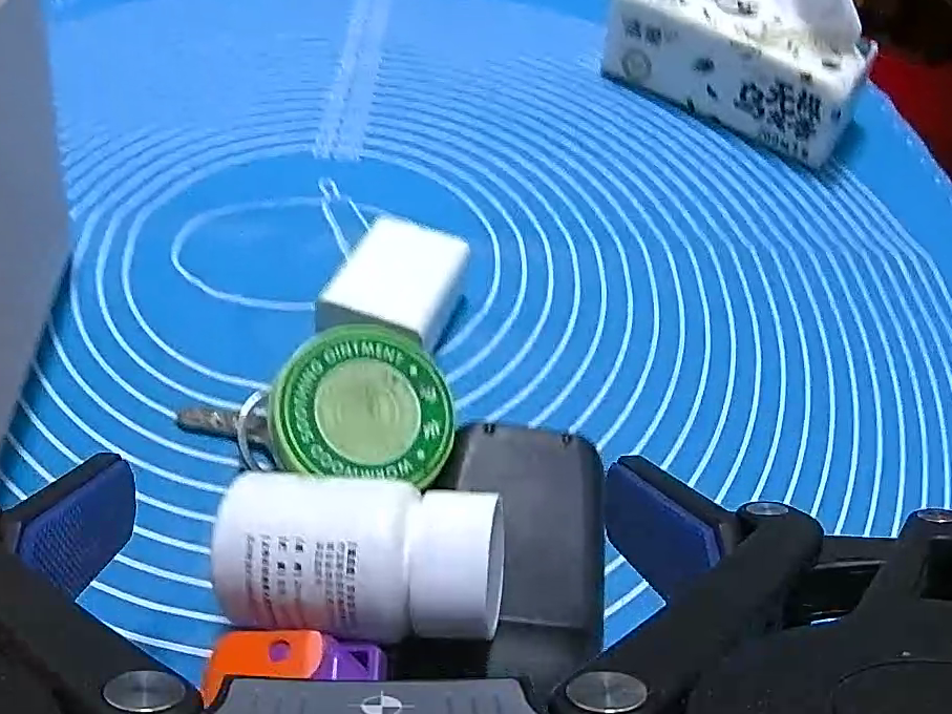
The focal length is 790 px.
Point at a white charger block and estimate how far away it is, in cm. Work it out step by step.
Position in the image: (399, 278)
Edges: (340, 270), (458, 299)
Span in pixels = √((458 - 340)² + (299 - 270)²) = 122 px
Physical span ≈ 3.8 cm
Depth = focal length × physical span / span in pixels = 790 × 3.8 / 122 = 24.6 cm
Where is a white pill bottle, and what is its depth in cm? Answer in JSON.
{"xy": [382, 563], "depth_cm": 15.3}
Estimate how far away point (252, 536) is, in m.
0.161
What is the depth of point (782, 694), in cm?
5.2
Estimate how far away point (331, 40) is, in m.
0.427
